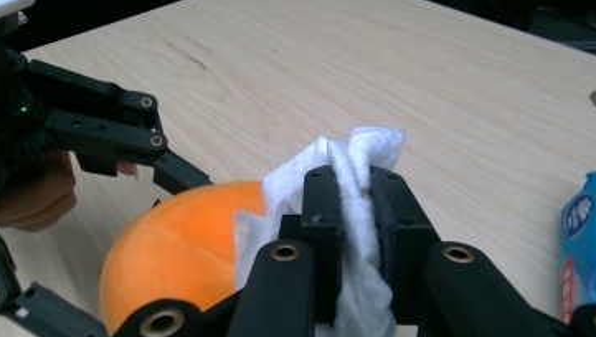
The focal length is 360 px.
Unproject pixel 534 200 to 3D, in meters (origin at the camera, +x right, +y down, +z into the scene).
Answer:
(0.179, 0.024, 0.263)

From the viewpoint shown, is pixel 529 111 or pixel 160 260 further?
pixel 529 111

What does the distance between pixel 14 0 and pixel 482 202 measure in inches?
11.11

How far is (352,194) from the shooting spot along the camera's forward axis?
0.095m

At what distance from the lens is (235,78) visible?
1.301 ft

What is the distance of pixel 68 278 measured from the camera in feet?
0.790

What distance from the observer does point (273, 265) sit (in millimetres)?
64

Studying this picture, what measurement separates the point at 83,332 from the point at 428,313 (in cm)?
12.6

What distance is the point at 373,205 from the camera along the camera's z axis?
0.305 ft

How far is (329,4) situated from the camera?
52.5 cm

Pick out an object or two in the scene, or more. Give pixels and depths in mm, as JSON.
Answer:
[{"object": "plush", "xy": [180, 250], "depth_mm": 114}, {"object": "crumpled white wipe", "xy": [354, 161], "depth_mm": 111}]

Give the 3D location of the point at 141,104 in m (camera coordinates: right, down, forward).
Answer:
(-0.076, -0.031, 0.178)

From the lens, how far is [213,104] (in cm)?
36.5

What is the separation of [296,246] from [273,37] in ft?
1.417

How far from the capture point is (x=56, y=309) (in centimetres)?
13.2

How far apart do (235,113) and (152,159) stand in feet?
0.610

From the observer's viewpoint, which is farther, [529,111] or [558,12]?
[558,12]

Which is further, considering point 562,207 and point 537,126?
point 537,126
